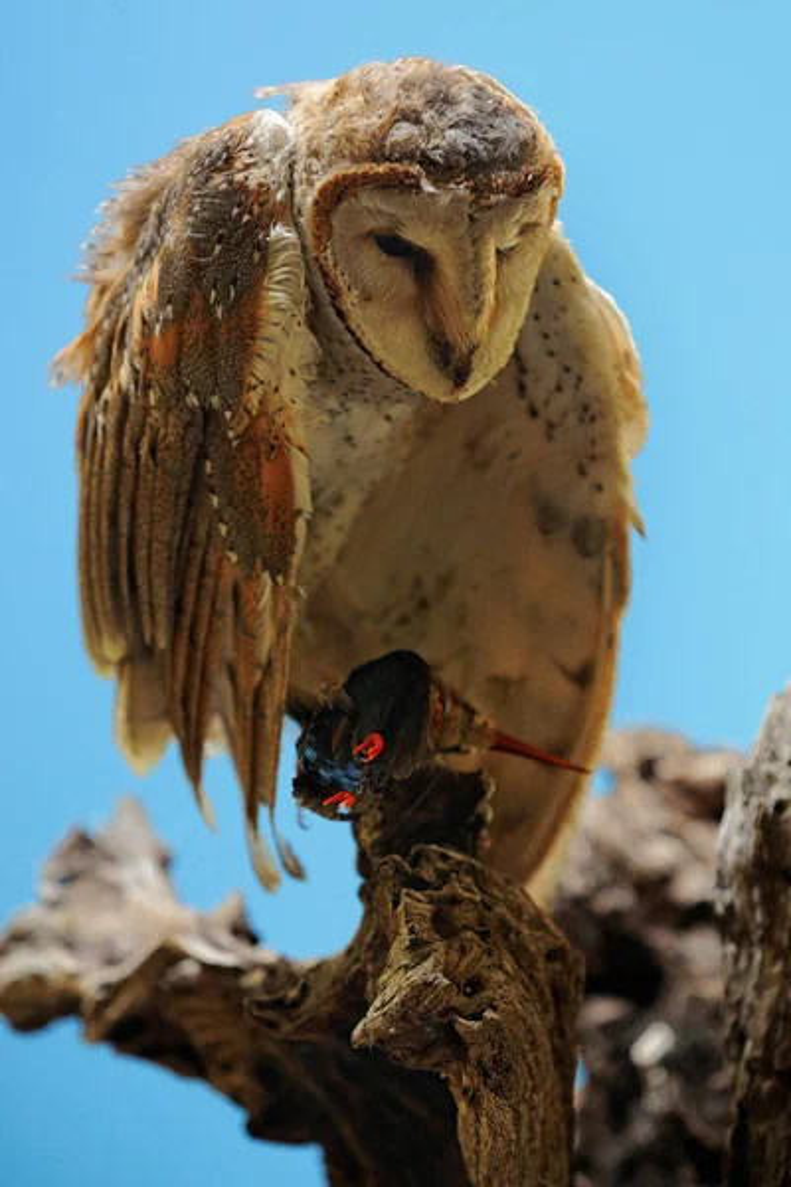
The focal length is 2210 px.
0.08 m of clearance, enough for the barn owl @ x=358, y=438? (Y/N)
N
Give me the range from the camera to the barn owl @ x=358, y=438. Measure in meters.
About 0.710 m
